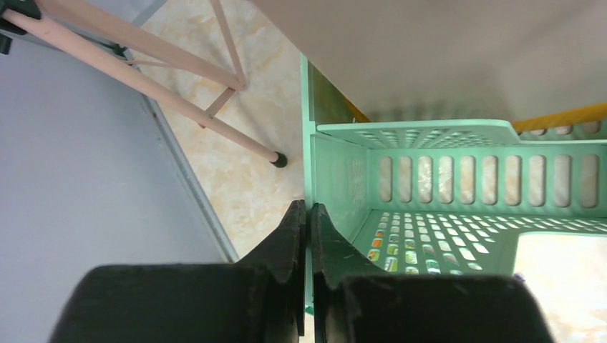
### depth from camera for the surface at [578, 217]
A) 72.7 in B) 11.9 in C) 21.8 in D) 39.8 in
B

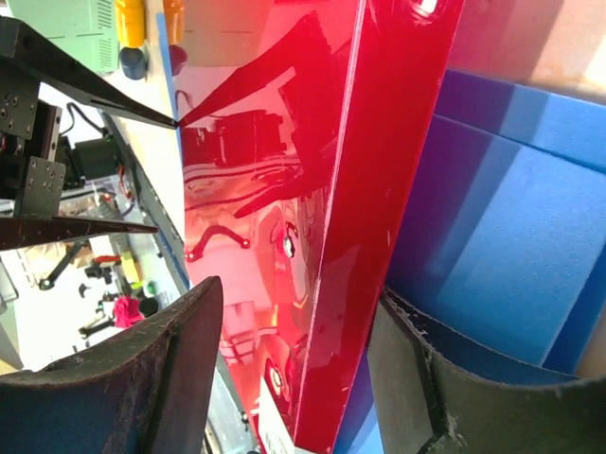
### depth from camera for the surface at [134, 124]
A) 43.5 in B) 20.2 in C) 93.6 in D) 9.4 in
B

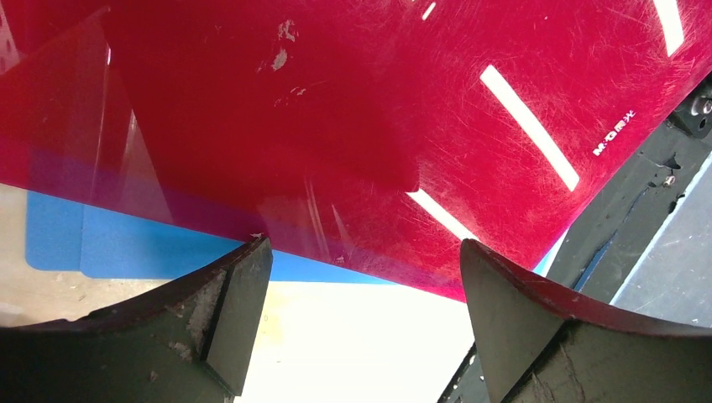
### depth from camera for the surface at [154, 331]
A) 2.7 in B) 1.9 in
A

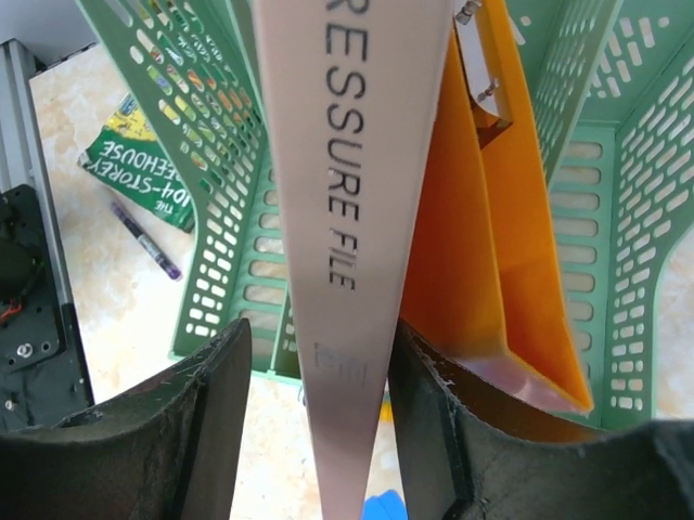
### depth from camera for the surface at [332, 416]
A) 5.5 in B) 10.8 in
A

